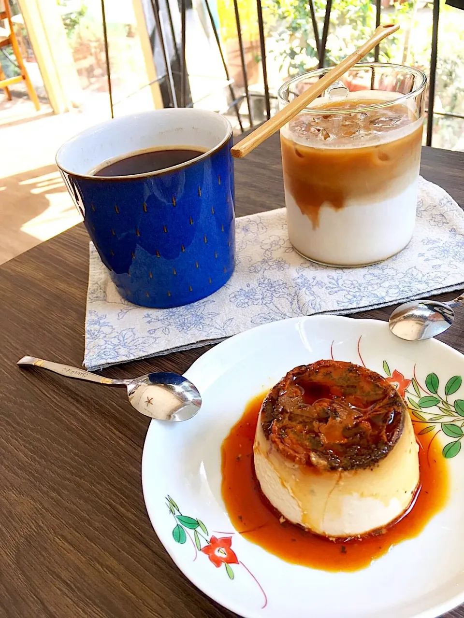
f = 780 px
Quick check: how far is the blue ceramic mug @ (158, 206) from the flan on plate @ (336, 449)? Tell me briefly. It's about 16.4 centimetres.
Compute the depth of the iced latte in glass @ (353, 165) in camera coordinates. Tell me briefly. 42.6 centimetres or so.
How far off is point (207, 234) from the caramel sauce pool @ (301, 540)? Tell me briefly. Straight line: 18.3 centimetres.
Please compute the straight-line distance between the iced latte in glass @ (353, 165) and the second silver spoon @ (141, 390). Tell me briefly. Straight line: 16.7 centimetres.
From the camera's point of view, is point (73, 504) more than 20 centimetres away? yes
What's the depth of the caramel sauce pool @ (301, 540) in this frame? Tell me briefly. Estimated at 33.9 centimetres.
